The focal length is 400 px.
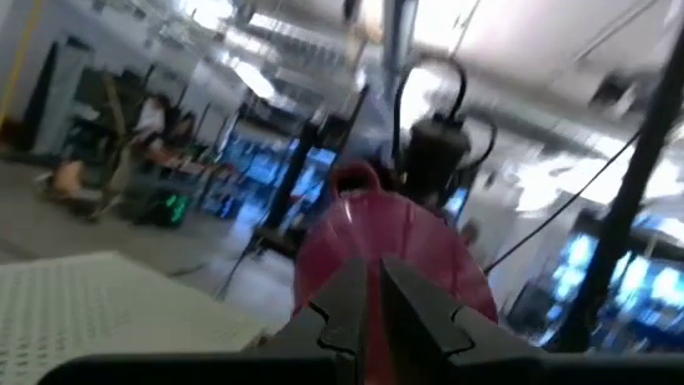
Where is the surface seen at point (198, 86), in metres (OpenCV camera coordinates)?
(-1.852, -1.377, 5.144)

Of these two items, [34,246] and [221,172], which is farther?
[221,172]

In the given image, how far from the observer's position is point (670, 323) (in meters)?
3.975

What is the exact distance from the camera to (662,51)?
9.972 feet

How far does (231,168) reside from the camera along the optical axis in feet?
17.079

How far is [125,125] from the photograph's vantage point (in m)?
4.395

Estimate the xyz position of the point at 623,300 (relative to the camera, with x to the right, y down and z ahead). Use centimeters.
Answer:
(293.1, 112.2, 418.8)

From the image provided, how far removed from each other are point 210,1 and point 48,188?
2730 millimetres

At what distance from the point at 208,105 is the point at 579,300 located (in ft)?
16.816

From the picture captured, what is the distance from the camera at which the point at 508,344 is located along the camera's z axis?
6.0cm

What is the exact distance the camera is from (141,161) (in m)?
4.679

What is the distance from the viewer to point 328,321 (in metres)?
0.068

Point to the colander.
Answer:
(390, 255)

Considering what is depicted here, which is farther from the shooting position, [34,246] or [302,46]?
[302,46]

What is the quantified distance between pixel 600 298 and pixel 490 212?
4.134m

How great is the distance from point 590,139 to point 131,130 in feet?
16.070

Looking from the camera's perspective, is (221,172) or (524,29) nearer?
(524,29)

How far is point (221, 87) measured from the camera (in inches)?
204.05
